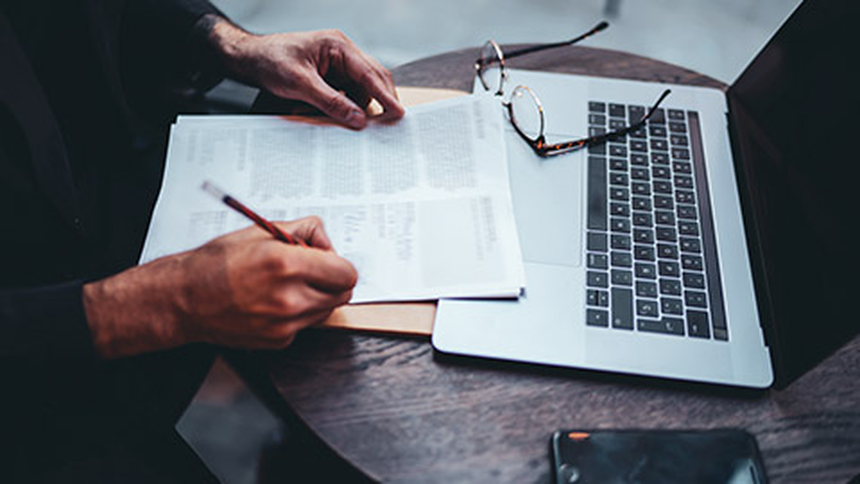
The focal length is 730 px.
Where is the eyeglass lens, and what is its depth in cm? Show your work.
Location: (525, 113)
Edge pixels: (518, 86), (534, 140)
Size in the image = sqrt((534 - 518)^2 + (140 - 86)^2) = 56 px
Real size: about 5.1 cm
Distance = focal length * real size / size in the image = 730 * 5.1 / 56 = 66.5 cm
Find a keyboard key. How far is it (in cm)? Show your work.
Location: (597, 194)
Edge pixels: (595, 156), (597, 228)
Size in the image = sqrt((597 - 595)^2 + (228 - 156)^2) = 72 px
Real size: about 6.0 cm
Distance = focal length * real size / size in the image = 730 * 6.0 / 72 = 60.8 cm
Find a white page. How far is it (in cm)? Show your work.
Location: (361, 194)
Edge pixels: (167, 172), (511, 212)
Size in the image = sqrt((511 - 167)^2 + (212 - 172)^2) = 346 px
Real size: about 28.3 cm
Distance = focal length * real size / size in the image = 730 * 28.3 / 346 = 59.7 cm
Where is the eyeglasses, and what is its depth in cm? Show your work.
Location: (533, 104)
Edge pixels: (475, 67), (620, 137)
Size in the image = sqrt((620 - 475)^2 + (137 - 67)^2) = 161 px
Real size: about 14.9 cm
Distance = focal length * real size / size in the image = 730 * 14.9 / 161 = 67.6 cm
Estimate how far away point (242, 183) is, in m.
0.60
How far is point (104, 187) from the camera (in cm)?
68.6
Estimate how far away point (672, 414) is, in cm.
50.8
